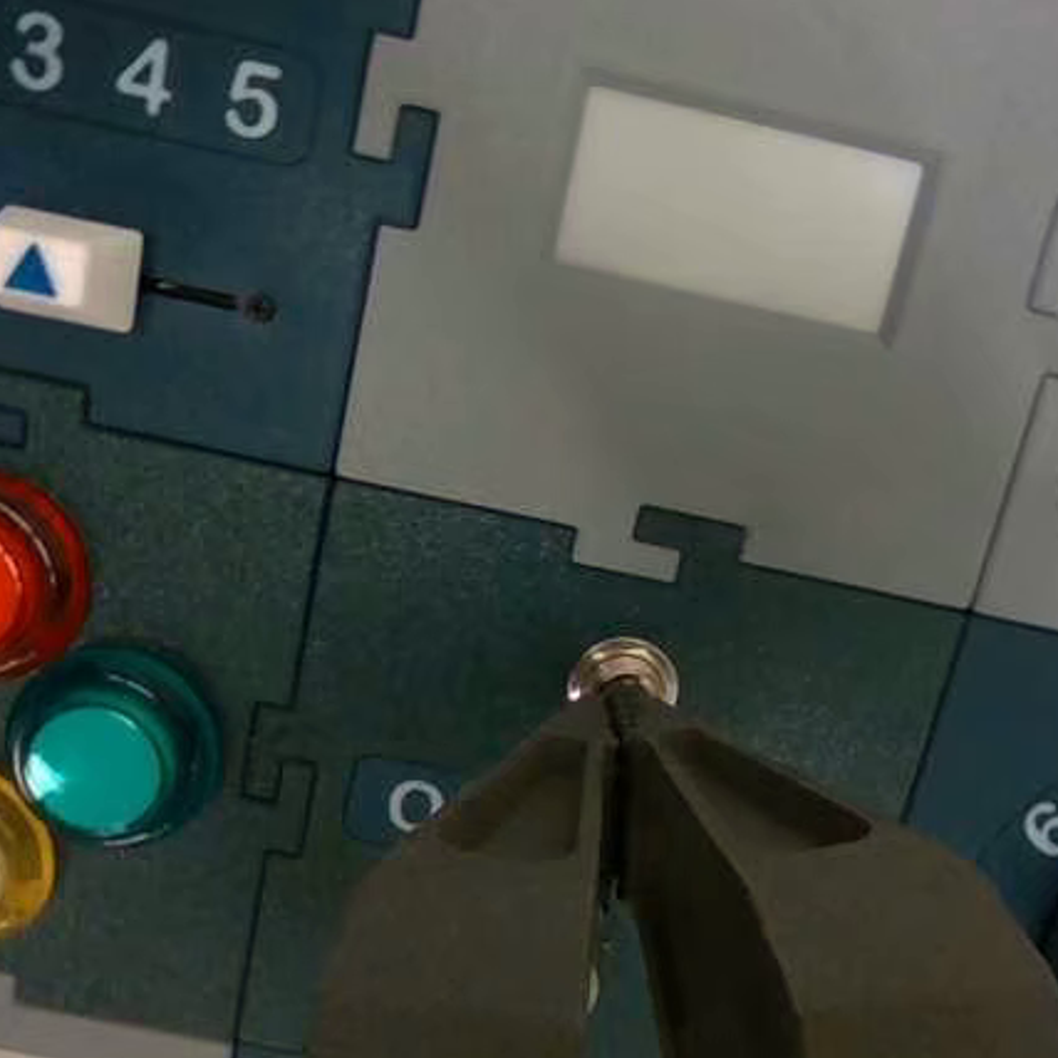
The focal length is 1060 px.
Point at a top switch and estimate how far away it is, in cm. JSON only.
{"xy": [60, 268], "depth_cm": 13.7}
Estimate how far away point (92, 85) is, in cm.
14.6
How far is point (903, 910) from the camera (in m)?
0.08
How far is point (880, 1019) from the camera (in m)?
0.07
